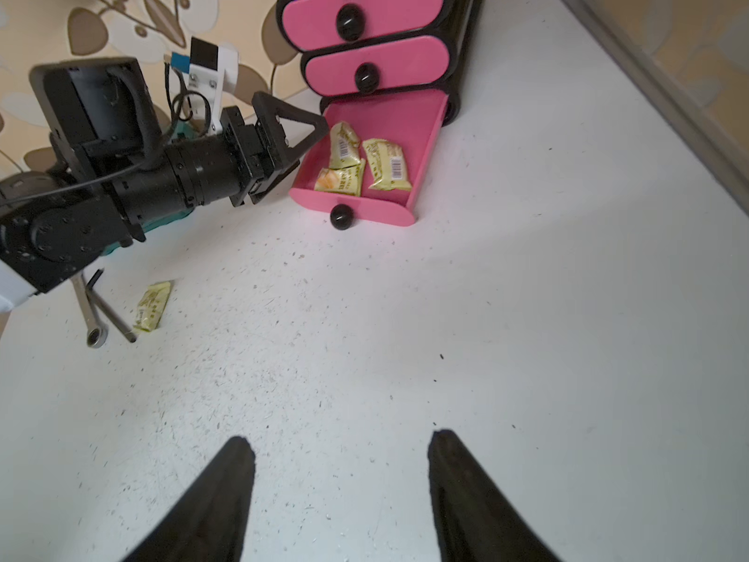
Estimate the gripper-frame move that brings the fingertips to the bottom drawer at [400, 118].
Right: 9 cm; up: 8 cm; forward: 41 cm.
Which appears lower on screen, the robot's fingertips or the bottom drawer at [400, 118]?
The robot's fingertips.
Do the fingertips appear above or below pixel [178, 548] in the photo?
Above.
